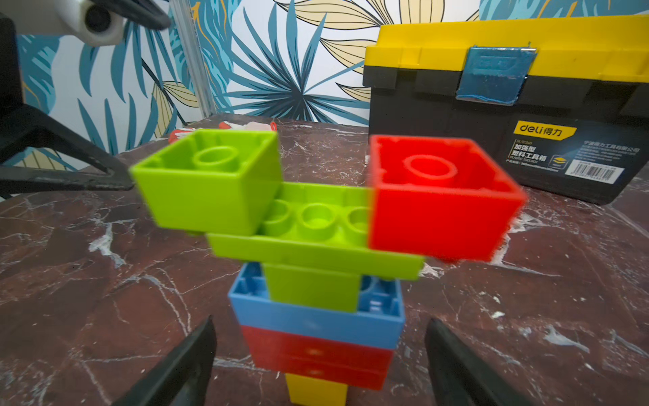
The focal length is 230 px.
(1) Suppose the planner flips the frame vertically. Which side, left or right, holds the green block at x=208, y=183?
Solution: left
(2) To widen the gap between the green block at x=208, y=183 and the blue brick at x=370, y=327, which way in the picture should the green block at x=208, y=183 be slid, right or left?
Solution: left
